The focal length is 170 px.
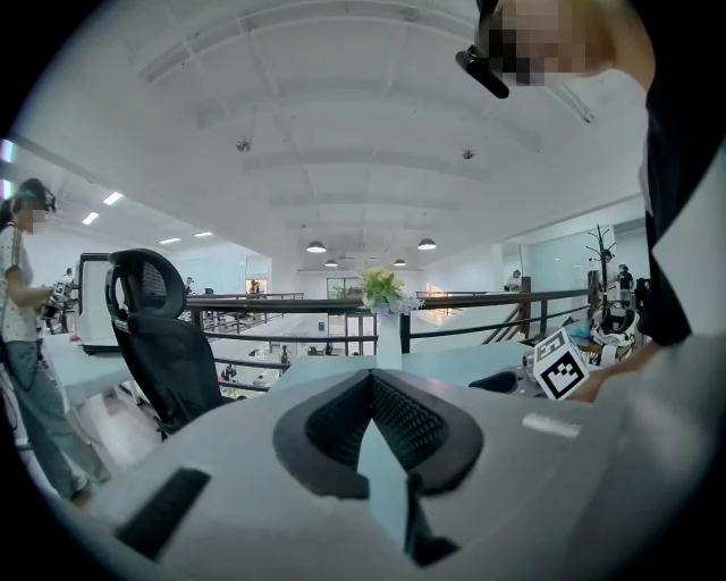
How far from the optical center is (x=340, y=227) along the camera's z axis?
543.6 cm

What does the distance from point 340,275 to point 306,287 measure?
1.477 metres

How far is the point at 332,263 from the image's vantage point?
22.068 ft

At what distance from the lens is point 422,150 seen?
2.712m

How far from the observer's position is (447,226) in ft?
17.285

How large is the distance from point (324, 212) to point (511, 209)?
4819mm

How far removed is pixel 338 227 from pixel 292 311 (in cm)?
497.2

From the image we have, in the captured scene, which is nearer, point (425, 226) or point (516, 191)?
point (516, 191)

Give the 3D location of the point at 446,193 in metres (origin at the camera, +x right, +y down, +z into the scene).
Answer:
(2.139, -2.522, 4.126)

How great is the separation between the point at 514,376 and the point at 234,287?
6382 millimetres

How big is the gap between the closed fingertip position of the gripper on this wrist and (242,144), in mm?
2754

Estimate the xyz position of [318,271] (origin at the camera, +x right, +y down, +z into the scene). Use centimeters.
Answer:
(-203.7, -56.3, 682.1)

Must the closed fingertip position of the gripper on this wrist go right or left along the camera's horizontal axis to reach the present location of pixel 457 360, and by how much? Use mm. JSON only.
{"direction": "right", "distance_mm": 400}

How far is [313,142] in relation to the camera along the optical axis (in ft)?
8.067

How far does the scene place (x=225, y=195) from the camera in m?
2.869

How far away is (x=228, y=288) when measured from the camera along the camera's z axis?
456.4 cm

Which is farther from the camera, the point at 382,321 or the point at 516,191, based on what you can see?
the point at 516,191

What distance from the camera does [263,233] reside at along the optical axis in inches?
186.43

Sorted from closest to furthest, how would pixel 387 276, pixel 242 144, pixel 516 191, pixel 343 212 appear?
pixel 387 276, pixel 242 144, pixel 516 191, pixel 343 212

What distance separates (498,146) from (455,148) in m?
0.855

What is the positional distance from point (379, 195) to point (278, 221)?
327.5 cm

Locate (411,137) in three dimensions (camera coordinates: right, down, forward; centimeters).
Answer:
(75.6, -260.0, 241.4)

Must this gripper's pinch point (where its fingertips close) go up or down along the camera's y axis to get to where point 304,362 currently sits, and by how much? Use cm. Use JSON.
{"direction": "down", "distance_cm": 29.5}

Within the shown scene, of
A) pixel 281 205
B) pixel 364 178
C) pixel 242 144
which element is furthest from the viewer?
pixel 281 205

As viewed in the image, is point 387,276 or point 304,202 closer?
point 387,276

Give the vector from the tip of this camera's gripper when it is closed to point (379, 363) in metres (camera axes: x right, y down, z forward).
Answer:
(0.033, 0.229, 0.475)

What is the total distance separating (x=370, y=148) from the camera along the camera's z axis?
8.938 feet
